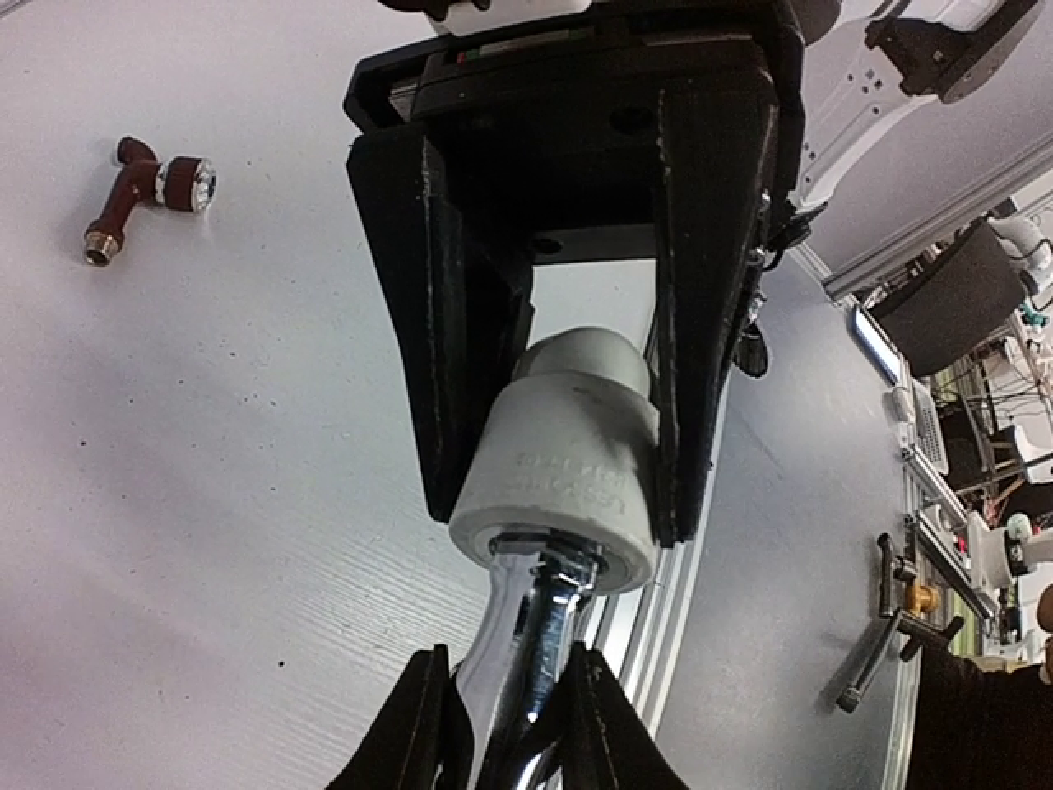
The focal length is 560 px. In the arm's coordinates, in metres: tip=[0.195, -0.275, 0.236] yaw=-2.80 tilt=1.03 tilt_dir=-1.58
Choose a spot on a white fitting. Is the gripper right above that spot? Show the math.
White fitting: at (568, 445)
Where the gripper would land: (308, 652)
Error right in the picture ≈ -0.005 m, after correcting for the viewing angle (in raw pixels, the point is right of the landing spot)
Error up in the picture ≈ 0.035 m
Picture right, in the arm's axes = (cos(yaw), sin(yaw)) = (cos(-2.80), sin(-2.80)) = (-0.942, -0.335)
Picture up, in the arm's axes = (-sin(yaw), cos(yaw)) = (0.335, -0.942)
Move = error right × picture right + error up × picture up = -0.005 × (-0.942, -0.335) + 0.035 × (0.335, -0.942) = (0.016, -0.031) m
Target = tip + move = (0.195, -0.275) + (0.016, -0.031) = (0.211, -0.306) m
Length of the move = √(0.016² + (-0.031)²) = 0.035 m
Lined up (within 0.02 m)? 0.035 ≥ 0.02, so no
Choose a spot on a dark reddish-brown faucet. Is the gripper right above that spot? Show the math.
Dark reddish-brown faucet: at (181, 185)
Where the gripper would land: (308, 652)
Error right in the picture ≈ -0.137 m
Error up in the picture ≈ 0.261 m
Picture right, in the arm's axes = (cos(yaw), sin(yaw)) = (cos(-2.80), sin(-2.80)) = (-0.942, -0.335)
Picture up, in the arm's axes = (-sin(yaw), cos(yaw)) = (0.335, -0.942)
Move = error right × picture right + error up × picture up = -0.137 × (-0.942, -0.335) + 0.261 × (0.335, -0.942) = (0.216, -0.200) m
Target = tip + move = (0.195, -0.275) + (0.216, -0.200) = (0.411, -0.475) m
Length of the move = √(0.216² + (-0.200)²) = 0.294 m
Lined up (within 0.02 m)? 0.294 ≥ 0.02, so no
